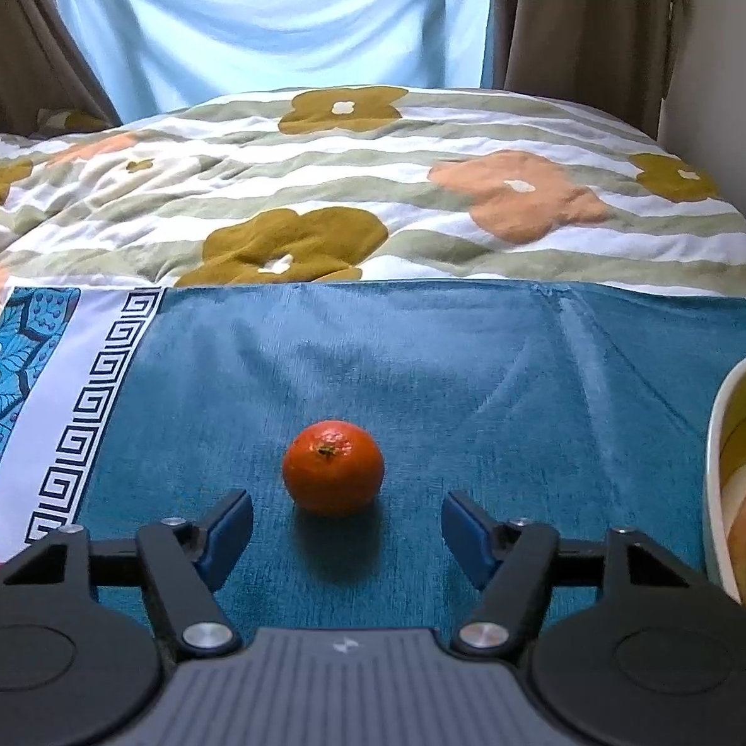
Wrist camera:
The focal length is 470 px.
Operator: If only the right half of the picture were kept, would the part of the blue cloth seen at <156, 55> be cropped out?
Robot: yes
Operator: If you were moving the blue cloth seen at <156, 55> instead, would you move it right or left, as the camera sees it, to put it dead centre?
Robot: right
